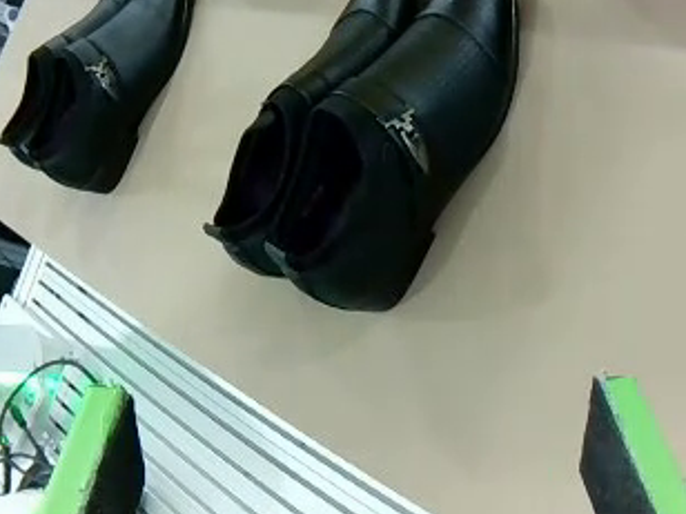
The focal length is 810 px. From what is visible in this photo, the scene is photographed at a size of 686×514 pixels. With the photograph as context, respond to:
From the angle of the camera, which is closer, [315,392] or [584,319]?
[584,319]

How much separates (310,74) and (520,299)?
218mm

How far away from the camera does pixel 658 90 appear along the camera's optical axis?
47.5 cm

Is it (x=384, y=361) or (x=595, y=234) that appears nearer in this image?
(x=595, y=234)

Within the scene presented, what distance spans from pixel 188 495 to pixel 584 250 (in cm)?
55.6

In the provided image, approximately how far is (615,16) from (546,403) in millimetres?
259

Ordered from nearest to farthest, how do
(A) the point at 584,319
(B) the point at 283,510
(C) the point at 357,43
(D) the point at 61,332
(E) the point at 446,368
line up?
(A) the point at 584,319, (E) the point at 446,368, (C) the point at 357,43, (B) the point at 283,510, (D) the point at 61,332

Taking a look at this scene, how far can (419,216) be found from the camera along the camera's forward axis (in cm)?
52.7

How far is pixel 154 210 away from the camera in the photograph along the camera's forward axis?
775 mm

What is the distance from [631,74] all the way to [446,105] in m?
0.123

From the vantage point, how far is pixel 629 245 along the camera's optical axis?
46.7cm

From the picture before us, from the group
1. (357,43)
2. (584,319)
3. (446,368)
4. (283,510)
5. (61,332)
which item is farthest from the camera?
(61,332)

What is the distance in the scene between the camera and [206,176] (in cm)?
73.5

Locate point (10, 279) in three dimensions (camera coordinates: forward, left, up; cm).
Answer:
(246.3, 107.4, -8.7)

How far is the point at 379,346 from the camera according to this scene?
56.6cm

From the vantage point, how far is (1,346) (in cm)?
105.1

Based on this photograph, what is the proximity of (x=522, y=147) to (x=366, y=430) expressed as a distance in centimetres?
22.2

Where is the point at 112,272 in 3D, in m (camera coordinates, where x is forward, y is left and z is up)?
(0.796, 0.233, -0.018)

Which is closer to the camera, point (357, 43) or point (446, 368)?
point (446, 368)

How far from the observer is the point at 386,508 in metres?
0.693

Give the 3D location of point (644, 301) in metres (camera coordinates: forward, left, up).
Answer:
(0.453, -0.177, -0.028)

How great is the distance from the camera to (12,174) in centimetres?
100.6

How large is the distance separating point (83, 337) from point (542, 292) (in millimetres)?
734
